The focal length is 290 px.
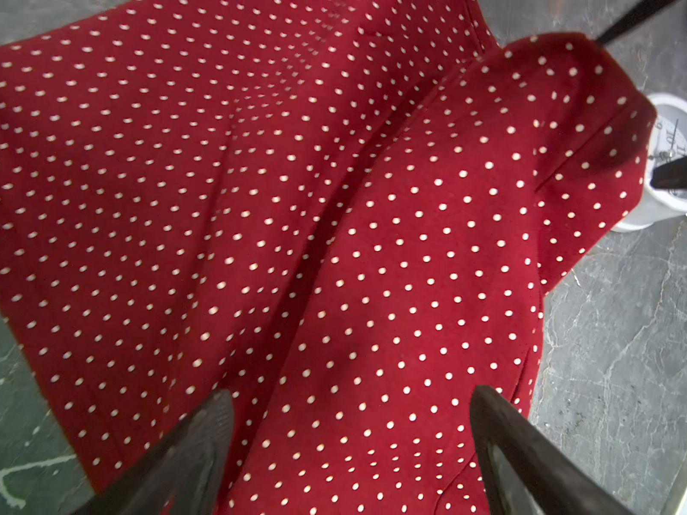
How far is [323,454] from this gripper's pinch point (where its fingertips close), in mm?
63

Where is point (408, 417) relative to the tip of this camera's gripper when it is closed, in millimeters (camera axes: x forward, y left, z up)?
(48, -30, -28)

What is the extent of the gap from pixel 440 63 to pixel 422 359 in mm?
208

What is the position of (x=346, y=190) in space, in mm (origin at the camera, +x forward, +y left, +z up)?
(177, -2, 39)

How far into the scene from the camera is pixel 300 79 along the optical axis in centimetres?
17.9

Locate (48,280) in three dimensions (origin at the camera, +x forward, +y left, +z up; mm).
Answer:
(186, 184, -13)

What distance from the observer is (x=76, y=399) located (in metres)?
0.178

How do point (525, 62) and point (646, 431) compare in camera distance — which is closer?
point (525, 62)

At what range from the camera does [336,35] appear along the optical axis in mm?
185

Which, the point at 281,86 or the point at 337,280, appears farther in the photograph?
the point at 281,86

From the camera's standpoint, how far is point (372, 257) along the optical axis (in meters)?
0.143

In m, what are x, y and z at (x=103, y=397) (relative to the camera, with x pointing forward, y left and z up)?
(0.180, 0.143, -0.078)

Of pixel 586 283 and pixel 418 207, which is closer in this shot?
pixel 418 207

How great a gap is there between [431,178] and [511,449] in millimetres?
106

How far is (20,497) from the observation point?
0.170 meters

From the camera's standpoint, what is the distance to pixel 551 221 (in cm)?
14.7

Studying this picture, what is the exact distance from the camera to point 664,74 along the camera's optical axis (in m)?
0.255

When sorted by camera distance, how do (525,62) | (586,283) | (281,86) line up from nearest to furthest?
(525,62), (281,86), (586,283)

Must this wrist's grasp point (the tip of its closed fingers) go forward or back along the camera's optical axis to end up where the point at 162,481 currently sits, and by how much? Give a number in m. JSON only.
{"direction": "back", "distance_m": 0.033}

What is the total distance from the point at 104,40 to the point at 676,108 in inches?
16.04

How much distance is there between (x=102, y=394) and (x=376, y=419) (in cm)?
16.5

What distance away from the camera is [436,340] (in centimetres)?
14.6

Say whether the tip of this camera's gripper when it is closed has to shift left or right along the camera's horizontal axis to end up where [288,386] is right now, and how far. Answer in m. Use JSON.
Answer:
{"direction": "left", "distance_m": 0.030}

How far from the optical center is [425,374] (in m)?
0.145

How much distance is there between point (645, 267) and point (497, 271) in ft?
0.591

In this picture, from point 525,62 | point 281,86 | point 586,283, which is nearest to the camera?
point 525,62
